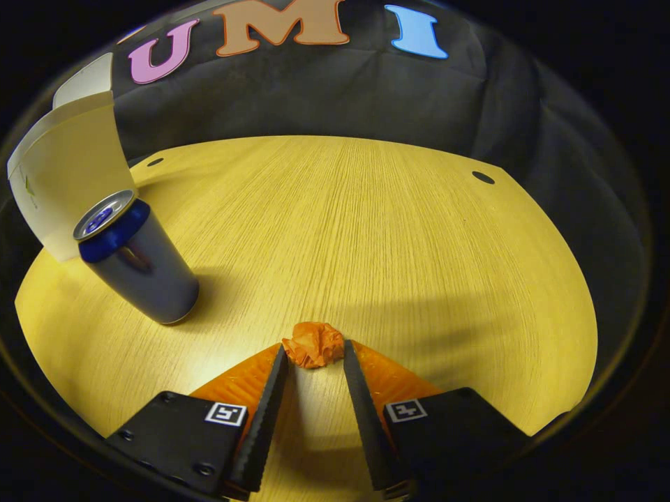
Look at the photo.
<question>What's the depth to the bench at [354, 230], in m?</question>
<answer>0.249 meters</answer>
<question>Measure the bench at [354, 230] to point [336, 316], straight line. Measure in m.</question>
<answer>0.116 meters</answer>
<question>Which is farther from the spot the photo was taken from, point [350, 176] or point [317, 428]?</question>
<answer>point [350, 176]</answer>
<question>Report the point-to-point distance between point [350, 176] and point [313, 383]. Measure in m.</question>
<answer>0.323 meters</answer>
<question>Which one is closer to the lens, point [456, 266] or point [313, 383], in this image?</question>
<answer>point [313, 383]</answer>
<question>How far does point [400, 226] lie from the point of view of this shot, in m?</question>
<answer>0.260 meters</answer>
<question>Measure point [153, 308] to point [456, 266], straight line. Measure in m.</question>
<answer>0.283 meters</answer>
